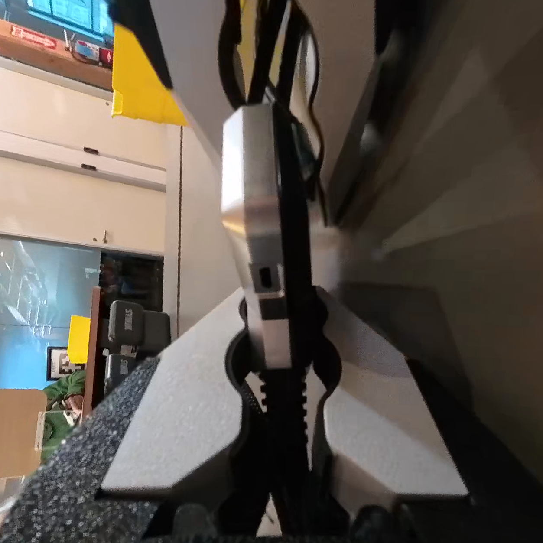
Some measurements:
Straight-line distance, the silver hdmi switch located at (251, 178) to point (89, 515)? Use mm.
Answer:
70 mm
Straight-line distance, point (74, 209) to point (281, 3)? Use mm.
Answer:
4596 mm
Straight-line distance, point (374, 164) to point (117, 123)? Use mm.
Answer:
5385 mm
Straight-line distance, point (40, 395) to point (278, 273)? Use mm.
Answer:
1737 mm
